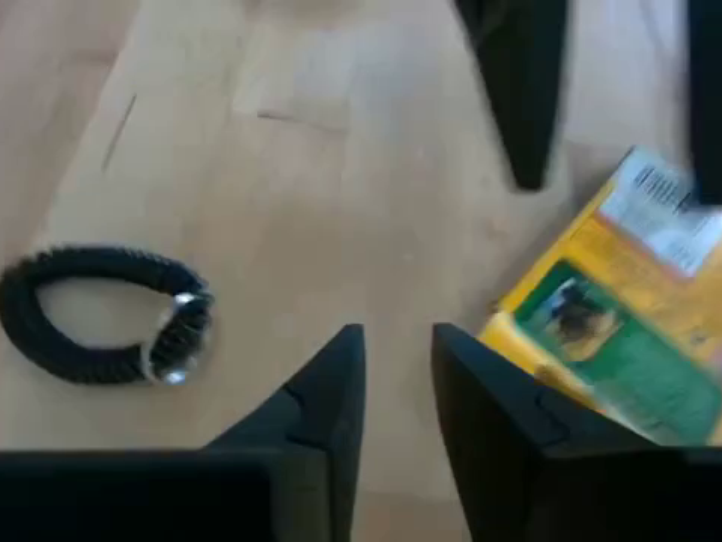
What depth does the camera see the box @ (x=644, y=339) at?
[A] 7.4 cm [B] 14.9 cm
B
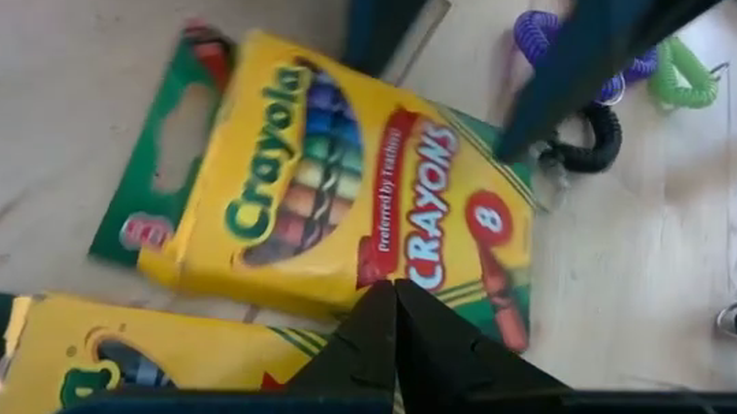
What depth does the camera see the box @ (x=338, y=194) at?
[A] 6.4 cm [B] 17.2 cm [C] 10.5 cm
C
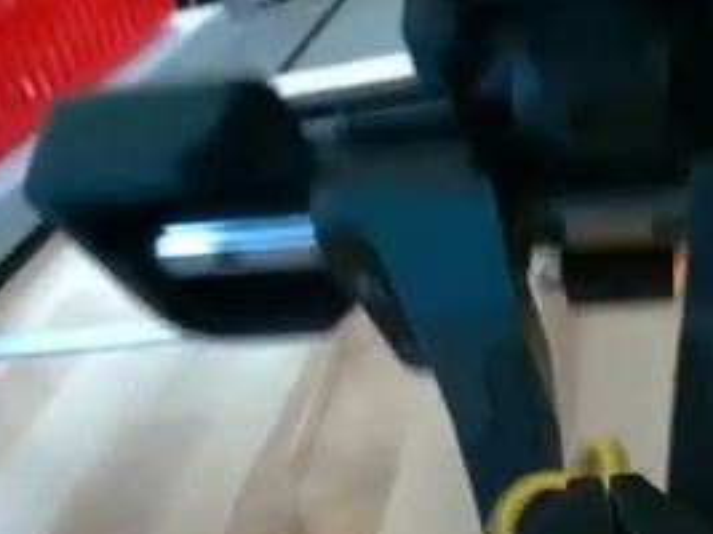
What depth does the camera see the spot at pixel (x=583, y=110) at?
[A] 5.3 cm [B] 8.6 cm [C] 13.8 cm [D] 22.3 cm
C
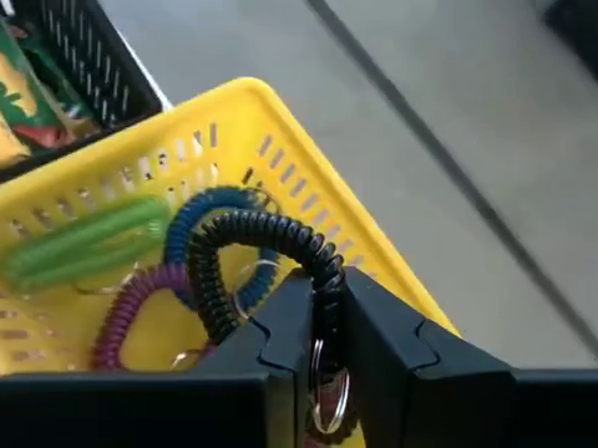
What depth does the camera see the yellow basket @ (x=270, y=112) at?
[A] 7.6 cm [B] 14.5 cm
B
